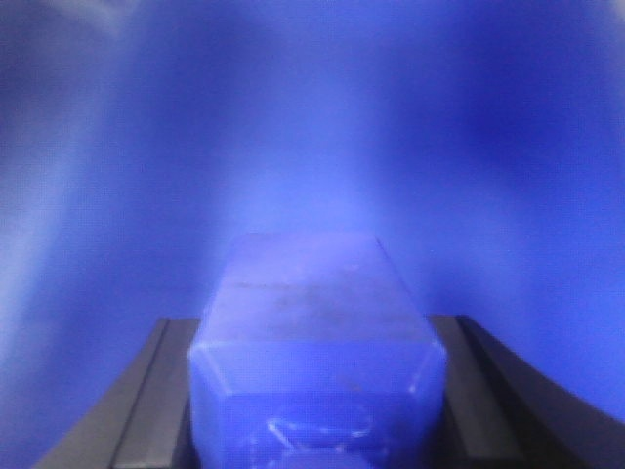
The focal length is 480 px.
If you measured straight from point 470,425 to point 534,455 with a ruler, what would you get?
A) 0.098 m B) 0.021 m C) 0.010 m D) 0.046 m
C
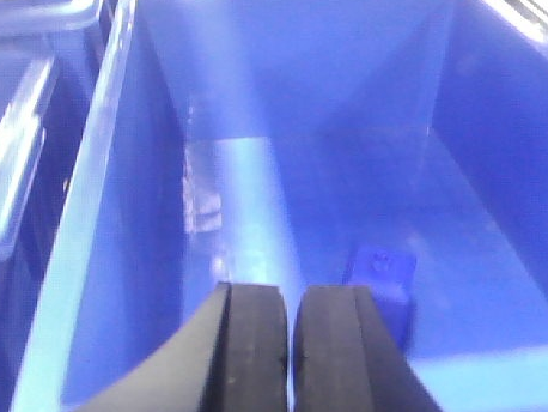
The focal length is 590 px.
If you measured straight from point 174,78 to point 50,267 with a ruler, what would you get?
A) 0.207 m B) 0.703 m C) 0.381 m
C
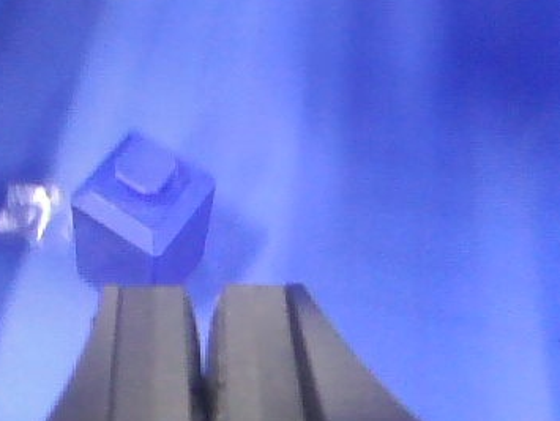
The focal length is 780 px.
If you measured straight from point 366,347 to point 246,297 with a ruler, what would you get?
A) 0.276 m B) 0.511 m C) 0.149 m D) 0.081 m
A
